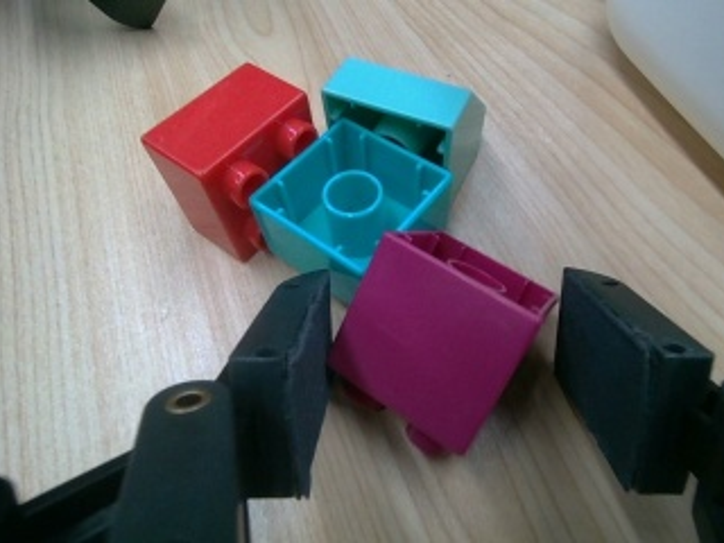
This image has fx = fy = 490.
distance camera to the spot at (354,227): 0.094 m
closer one (the spot at (28,116), the spot at (302,100)): The spot at (302,100)
the spot at (707,175) rearward offset from the spot at (455,385): 0.046 m
the spot at (559,73) distance to camera: 0.154 m
the spot at (335,516) depth from viewpoint: 0.093 m
measured distance the spot at (707,175) to the spot at (335,516): 0.129 m
